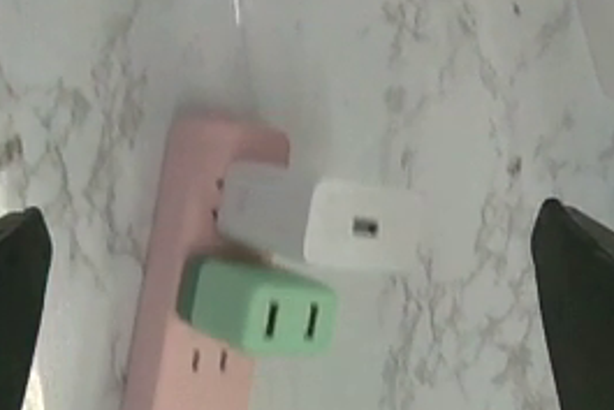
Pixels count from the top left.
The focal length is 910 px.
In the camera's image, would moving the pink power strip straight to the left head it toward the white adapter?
No.
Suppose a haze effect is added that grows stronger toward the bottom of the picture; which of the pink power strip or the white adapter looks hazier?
The pink power strip.
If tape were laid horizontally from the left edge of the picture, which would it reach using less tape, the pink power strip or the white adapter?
The pink power strip.
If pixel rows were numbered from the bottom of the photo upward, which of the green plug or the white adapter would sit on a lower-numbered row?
The green plug.
